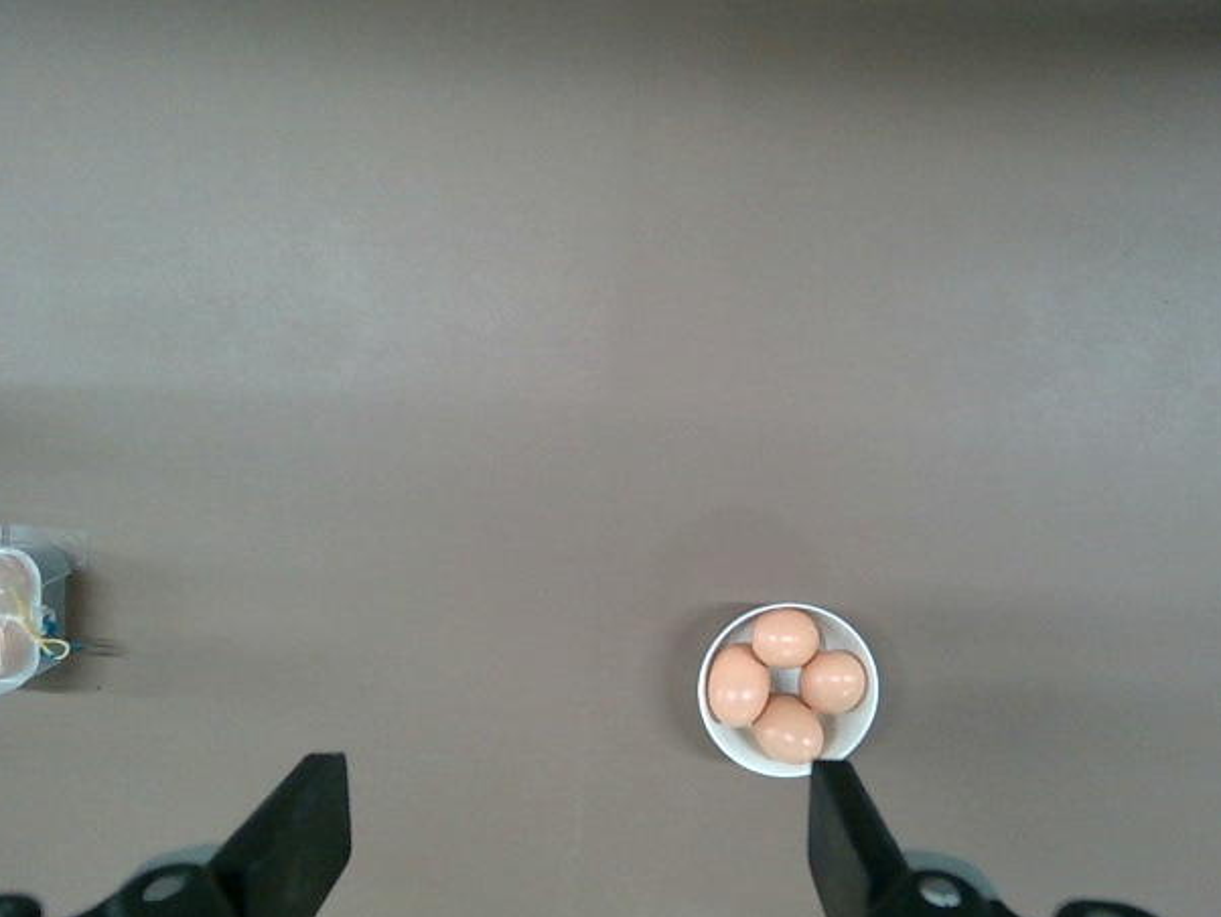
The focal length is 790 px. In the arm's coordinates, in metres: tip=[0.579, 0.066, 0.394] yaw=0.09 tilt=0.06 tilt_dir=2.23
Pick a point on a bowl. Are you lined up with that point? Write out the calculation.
Bowl: at (846, 729)
Spot straight below the gripper: (637, 539)
Error right in the picture ≈ 0.141 m
Error up in the picture ≈ -0.127 m
Picture right, in the arm's axes = (cos(yaw), sin(yaw)) = (cos(0.09), sin(0.09)) = (0.996, 0.090)
Picture up, in the arm's axes = (-sin(yaw), cos(yaw)) = (-0.090, 0.996)
Move = error right * picture right + error up * picture up = 0.141 * (0.996, 0.090) + (-0.127) * (-0.090, 0.996) = (0.152, -0.114) m
Target = tip + move = (0.579, 0.066) + (0.152, -0.114) = (0.731, -0.048) m
Length of the move = sqrt(0.152^2 + (-0.114)^2) = 0.190 m
Lined up (within 0.02 m)? 0.190 >= 0.02, so no
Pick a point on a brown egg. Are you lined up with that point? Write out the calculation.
Brown egg: at (739, 678)
Spot straight below the gripper: (637, 539)
Error right in the picture ≈ 0.067 m
Error up in the picture ≈ -0.087 m
Picture right, in the arm's axes = (cos(yaw), sin(yaw)) = (cos(0.09), sin(0.09)) = (0.996, 0.090)
Picture up, in the arm's axes = (-sin(yaw), cos(yaw)) = (-0.090, 0.996)
Move = error right * picture right + error up * picture up = 0.067 * (0.996, 0.090) + (-0.087) * (-0.090, 0.996) = (0.075, -0.081) m
Target = tip + move = (0.579, 0.066) + (0.075, -0.081) = (0.654, -0.015) m
Length of the move = sqrt(0.075^2 + (-0.081)^2) = 0.110 m
Lined up (within 0.02 m)? 0.110 >= 0.02, so no
